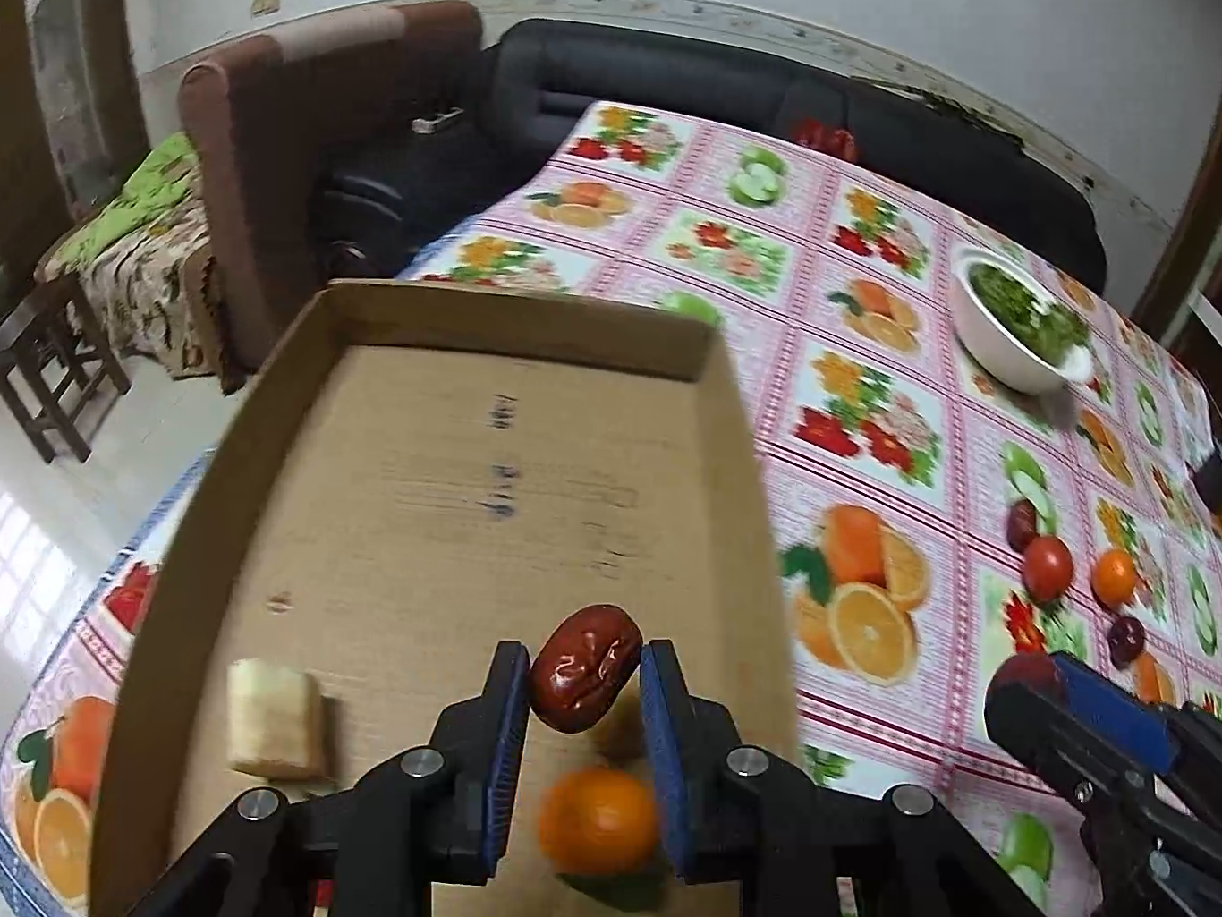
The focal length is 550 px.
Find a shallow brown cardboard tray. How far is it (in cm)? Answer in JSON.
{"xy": [513, 323], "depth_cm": 26.0}
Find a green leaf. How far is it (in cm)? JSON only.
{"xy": [616, 890], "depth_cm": 12.1}
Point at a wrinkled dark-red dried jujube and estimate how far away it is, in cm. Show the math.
Position in the image: (586, 667)
Edge pixels: (546, 724), (621, 608)
Span in pixels = sqrt((621 - 546)**2 + (724 - 608)**2) = 138 px
Physical span ~ 3.1 cm
Depth = focal length * physical span / span in pixels = 550 * 3.1 / 138 = 12.4 cm
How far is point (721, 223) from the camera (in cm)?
38.8
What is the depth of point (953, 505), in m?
0.253
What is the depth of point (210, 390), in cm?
132.3
